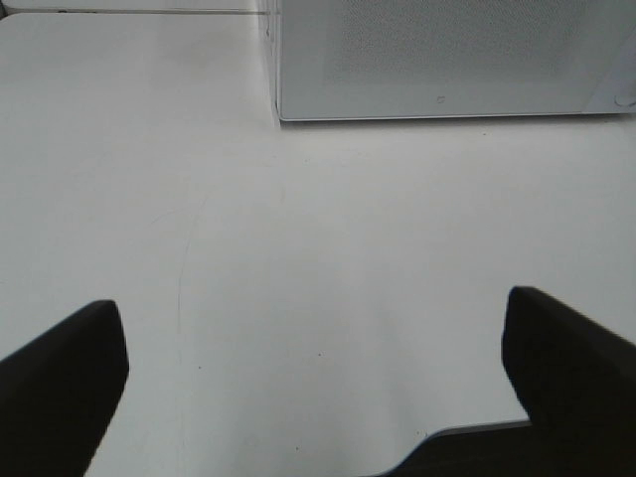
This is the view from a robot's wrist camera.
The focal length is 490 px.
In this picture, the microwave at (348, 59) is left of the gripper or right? Right
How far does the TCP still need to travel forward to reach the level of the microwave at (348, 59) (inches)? Roughly 15.3 in
